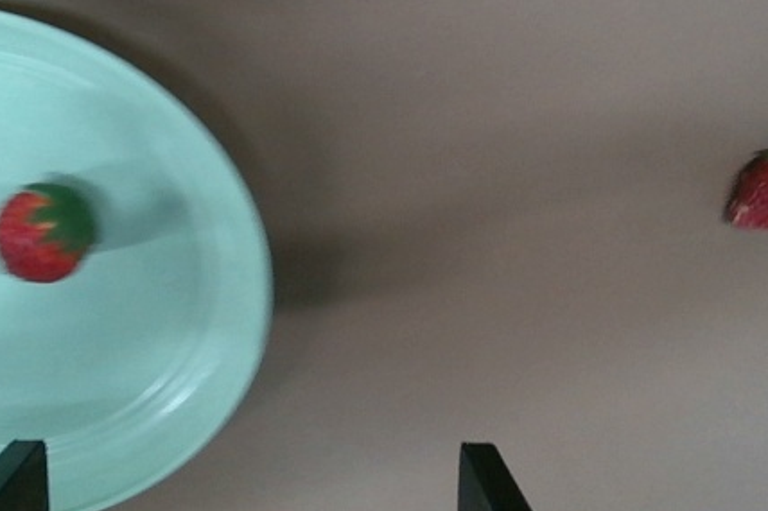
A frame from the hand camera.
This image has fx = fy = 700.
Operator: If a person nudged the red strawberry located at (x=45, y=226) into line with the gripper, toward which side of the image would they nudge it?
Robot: right
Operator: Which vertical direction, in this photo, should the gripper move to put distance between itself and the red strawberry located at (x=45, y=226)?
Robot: down
